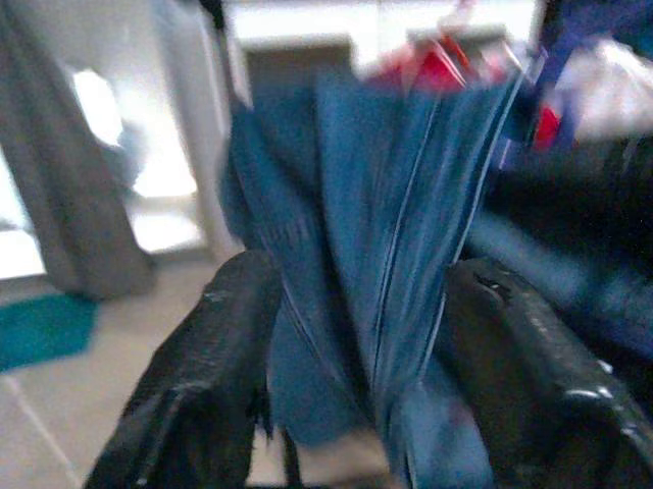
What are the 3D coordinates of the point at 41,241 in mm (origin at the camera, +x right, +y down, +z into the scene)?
(-795, -10, 1132)

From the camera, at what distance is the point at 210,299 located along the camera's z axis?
0.245ft

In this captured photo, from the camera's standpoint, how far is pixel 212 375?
2.38 inches

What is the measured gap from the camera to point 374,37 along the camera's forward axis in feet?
2.886

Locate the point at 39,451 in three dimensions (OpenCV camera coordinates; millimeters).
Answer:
(-644, 458, 913)

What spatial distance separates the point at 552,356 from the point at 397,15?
0.957 m

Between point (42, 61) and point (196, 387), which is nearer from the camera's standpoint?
point (196, 387)

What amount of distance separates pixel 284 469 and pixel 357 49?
0.917 metres

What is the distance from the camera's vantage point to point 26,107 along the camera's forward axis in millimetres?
955

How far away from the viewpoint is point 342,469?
0.887 m

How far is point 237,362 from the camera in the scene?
0.210 ft

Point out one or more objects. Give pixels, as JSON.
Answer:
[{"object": "denim", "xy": [377, 254]}]

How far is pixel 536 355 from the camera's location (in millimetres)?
63

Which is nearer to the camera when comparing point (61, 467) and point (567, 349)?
point (567, 349)

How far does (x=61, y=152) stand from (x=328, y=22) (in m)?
0.718

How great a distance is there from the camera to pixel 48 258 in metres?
1.159

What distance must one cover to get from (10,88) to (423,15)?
0.934 metres
